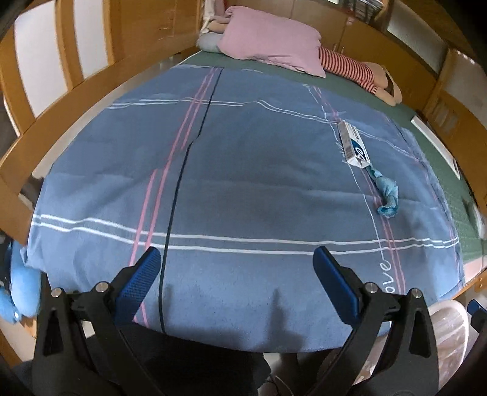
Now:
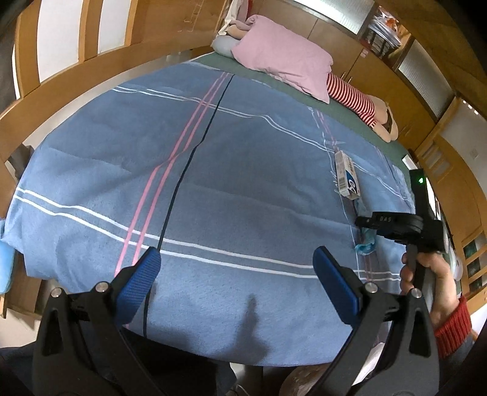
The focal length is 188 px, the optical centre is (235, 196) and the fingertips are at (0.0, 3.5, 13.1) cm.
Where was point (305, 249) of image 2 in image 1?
[315, 225]
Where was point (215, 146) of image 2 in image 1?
[212, 138]
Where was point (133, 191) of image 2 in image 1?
[135, 196]
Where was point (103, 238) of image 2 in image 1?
[114, 243]
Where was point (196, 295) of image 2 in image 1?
[206, 286]
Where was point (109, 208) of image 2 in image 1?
[115, 215]
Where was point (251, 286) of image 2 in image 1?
[262, 270]
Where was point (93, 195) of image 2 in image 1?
[100, 206]
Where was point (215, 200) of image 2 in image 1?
[217, 191]
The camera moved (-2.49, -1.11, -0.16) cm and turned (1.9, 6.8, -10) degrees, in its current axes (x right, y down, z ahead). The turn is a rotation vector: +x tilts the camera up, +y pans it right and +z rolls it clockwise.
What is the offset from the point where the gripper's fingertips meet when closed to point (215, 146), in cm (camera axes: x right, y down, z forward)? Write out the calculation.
Same point in image 1: (212, 138)
Lens distortion: small
Without the rotation = (212, 138) rotated by (-1.9, -6.8, 10) degrees = (199, 139)
Parallax in x = 199 − 215 = -16 px
Pixels from centre = 199 − 235 = -36 px
Depth = (focal length × move right − pixels from centre × move ahead) ÷ parallax = (188 × (-2.49) − (-36) × (-0.16)) ÷ (-16) = (-468.12 − 5.76) ÷ (-16) = -473.88 ÷ (-16) = 29.6 cm
Right of the camera ≈ -3.3 cm
Down from the camera ≈ -8.1 cm
Offset = (right, down, depth) − fingertips = (-3.3, -8.1, 29.6) − (0.0, 3.5, 13.1) = (-3.3, -11.6, 16.5) cm
Would the fingertips close on that exact spot? no
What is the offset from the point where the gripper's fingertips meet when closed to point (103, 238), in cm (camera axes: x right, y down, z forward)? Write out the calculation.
Same point in image 1: (114, 243)
Lens distortion: large, but it mostly cancels out here
Without the rotation = (114, 243) rotated by (-1.9, -6.8, 10) degrees = (71, 228)
Parallax in x = 71 − 103 = -32 px
Pixels from centre = 71 − 235 = -164 px
Depth = (focal length × move right − pixels from centre × move ahead) ÷ parallax = (188 × (-2.49) − (-164) × (-0.16)) ÷ (-32) = (-468.12 − 26.24) ÷ (-32) = -494.36 ÷ (-32) = 15.4 cm
Right of the camera ≈ -13.6 cm
Down from the camera ≈ 4.4 cm
Offset = (right, down, depth) − fingertips = (-13.6, 4.4, 15.4) − (0.0, 3.5, 13.1) = (-13.6, 0.9, 2.3) cm
Would the fingertips close on that exact spot? no
